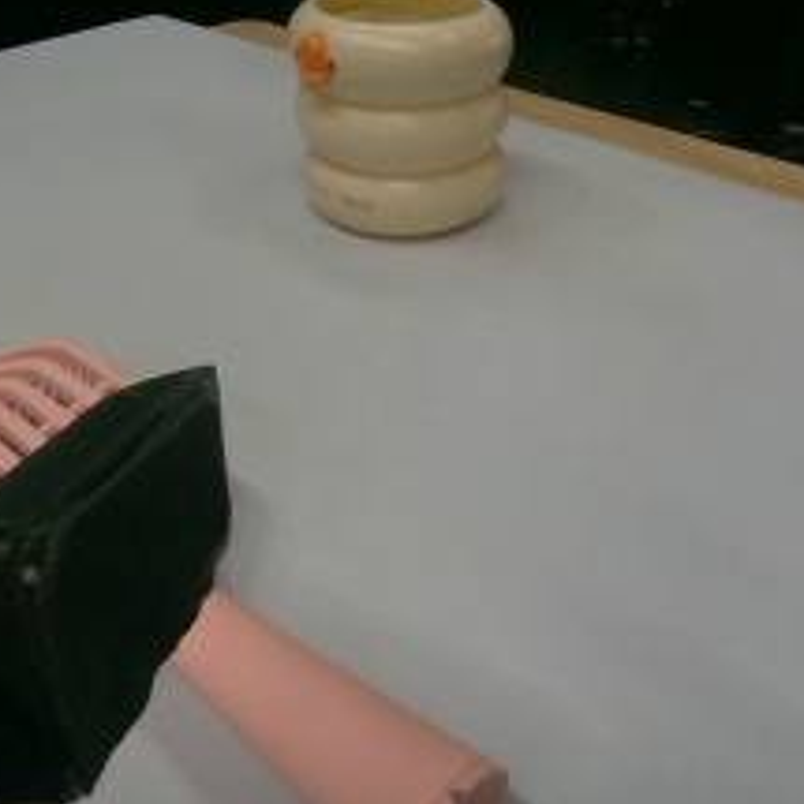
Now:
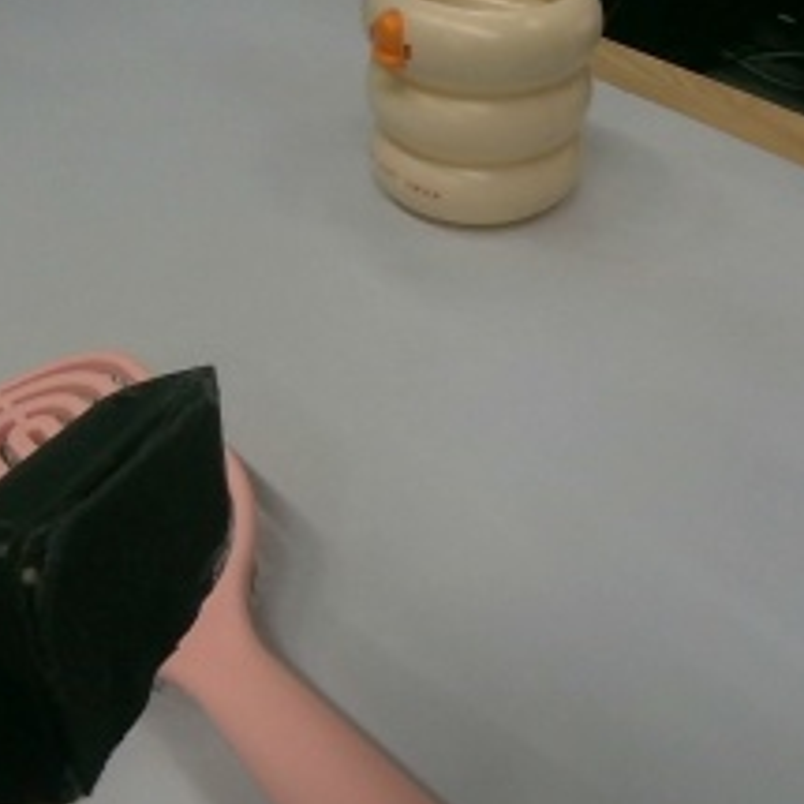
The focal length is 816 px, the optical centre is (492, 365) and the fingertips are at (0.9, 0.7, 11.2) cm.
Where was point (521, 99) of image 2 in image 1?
[443, 108]
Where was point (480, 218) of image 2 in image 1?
[412, 229]
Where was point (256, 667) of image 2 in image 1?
[227, 623]
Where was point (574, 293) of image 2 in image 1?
[508, 287]
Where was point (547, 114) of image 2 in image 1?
[468, 123]
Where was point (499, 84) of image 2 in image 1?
[421, 94]
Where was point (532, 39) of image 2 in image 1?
[449, 51]
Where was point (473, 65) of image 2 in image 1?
[395, 76]
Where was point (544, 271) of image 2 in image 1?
[480, 273]
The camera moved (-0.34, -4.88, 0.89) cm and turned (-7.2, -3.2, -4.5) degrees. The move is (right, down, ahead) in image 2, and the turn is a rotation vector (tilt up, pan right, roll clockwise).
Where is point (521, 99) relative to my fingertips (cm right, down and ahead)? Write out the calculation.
Match in image 1: (443, 108)
Lens distortion: small
Without the rotation = (443, 108) rotated by (7.2, 3.2, 4.5) degrees = (513, -11)
Parallax in y = -11 - 99 = -110 px
Pixels from centre = -11 - 365 = -376 px
Depth = (focal length × move down - pixels from centre × move ahead) / parallax = (816 × (-4.88) - (-376) × 0.89) / (-110) = (-3982.08 - (-334.64)) / (-110) = -3647.44 / (-110) = 33.2 cm
Right of the camera = (x - centre x) × depth / focal length = (521 - 492) × 33.2 / 816 = 1.2 cm
Down from the camera = (y - centre y) × depth / focal length = (99 - 365) × 33.2 / 816 = -10.8 cm
Offset = (right, down, depth) - fingertips = (1.2, -10.8, 33.2) - (0.9, 0.7, 11.2) = (0.3, -11.5, 22.0) cm
Between the fingers? no
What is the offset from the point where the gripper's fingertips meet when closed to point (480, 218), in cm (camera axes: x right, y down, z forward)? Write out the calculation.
Match in image 1: (412, 229)
Lens distortion: small
Without the rotation = (412, 229) rotated by (7.2, 3.2, 4.5) degrees = (471, 117)
Parallax in y = 117 - 218 = -101 px
Pixels from centre = 117 - 365 = -248 px
Depth = (focal length × move down - pixels from centre × move ahead) / parallax = (816 × (-4.88) - (-248) × 0.89) / (-101) = (-3982.08 - (-220.72)) / (-101) = -3761.36 / (-101) = 37.2 cm
Right of the camera = (x - centre x) × depth / focal length = (480 - 492) × 37.2 / 816 = -0.5 cm
Down from the camera = (y - centre y) × depth / focal length = (218 - 365) × 37.2 / 816 = -6.7 cm
Offset = (right, down, depth) - fingertips = (-0.5, -6.7, 37.2) - (0.9, 0.7, 11.2) = (-1.4, -7.4, 26.0) cm
Between the fingers? no
